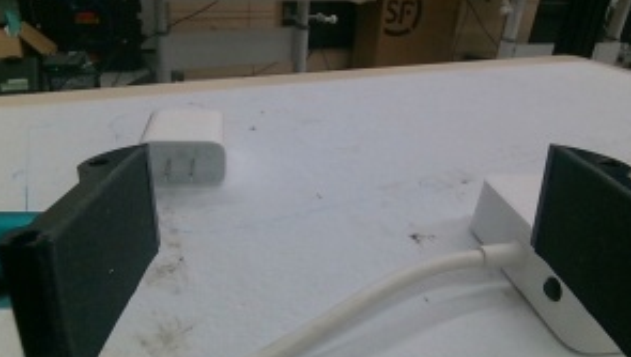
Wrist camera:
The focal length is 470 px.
**Question:** Of pixel column 95, row 75 and pixel column 542, row 24, which lies nearer to the camera?
**Answer:** pixel column 95, row 75

**Question:** What's the depth to pixel column 112, row 84 in meters?
**Answer:** 2.46 metres

**Question:** Is it pixel column 5, row 1 or pixel column 604, row 355 that's farther from the camera?
**Answer:** pixel column 5, row 1

**Question:** what is distance of pixel column 120, row 90 to the camera
In meters, please.
**Answer:** 0.39 metres

**Question:** Please determine how far apart pixel column 137, row 251 and pixel column 112, row 84 are. In meters, please.
**Answer:** 2.65 metres

**Question:** What depth does the camera see pixel column 137, row 251 at in meters?
**Answer:** 0.09 metres

**Question:** need distance pixel column 5, row 1 to pixel column 542, row 24
In meters, please.
**Answer:** 2.86 metres

**Question:** How far is pixel column 95, row 75 located from pixel column 120, row 90 in meters?
**Answer:** 1.30 metres

